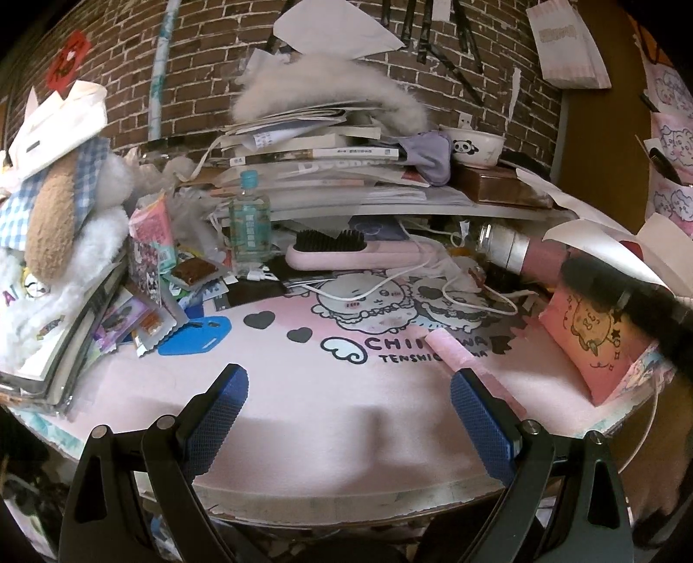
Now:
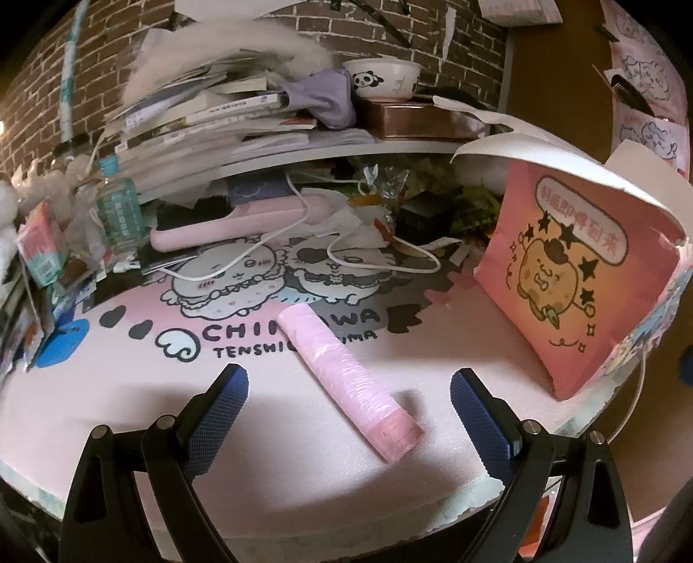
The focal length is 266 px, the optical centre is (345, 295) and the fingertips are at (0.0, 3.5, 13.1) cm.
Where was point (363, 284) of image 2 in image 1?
[470, 319]
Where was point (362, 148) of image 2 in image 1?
[465, 209]
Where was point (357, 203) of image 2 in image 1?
[453, 253]
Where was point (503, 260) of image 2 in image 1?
[562, 309]
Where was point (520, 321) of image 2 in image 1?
[571, 351]
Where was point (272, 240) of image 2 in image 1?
[398, 276]
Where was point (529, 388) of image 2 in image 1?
[577, 397]
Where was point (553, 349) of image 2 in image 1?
[592, 369]
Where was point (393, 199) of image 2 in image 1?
[482, 254]
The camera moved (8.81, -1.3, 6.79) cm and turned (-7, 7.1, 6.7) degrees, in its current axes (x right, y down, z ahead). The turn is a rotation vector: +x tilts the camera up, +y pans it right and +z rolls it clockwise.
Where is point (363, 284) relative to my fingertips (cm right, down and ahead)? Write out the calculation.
Same point in image 1: (470, 319)
Lens distortion: too large to triangulate
Depth ≈ 21.1 cm
Right of the camera = (x − centre x) × depth ÷ focal length = (363 − 345) × 21.1 ÷ 266 = 1.4 cm
Down from the camera = (y − centre y) × depth ÷ focal length = (284 − 295) × 21.1 ÷ 266 = -0.9 cm
From the fingertips = (right, down, depth) − fingertips = (1.4, -0.9, 21.1) − (0.0, 3.5, 13.1) = (1.4, -4.4, 8.0) cm
Is that point where the fingertips would close? no
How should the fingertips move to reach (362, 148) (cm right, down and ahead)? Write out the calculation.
Same point in image 1: (465, 209)
Lens distortion: too large to triangulate
Depth ≈ 26.2 cm
Right of the camera ≈ 1.8 cm
Down from the camera ≈ -16.3 cm
From the fingertips = (right, down, depth) − fingertips = (1.8, -16.3, 26.2) − (0.0, 3.5, 13.1) = (1.8, -19.8, 13.1) cm
Is that point where the fingertips would close? no
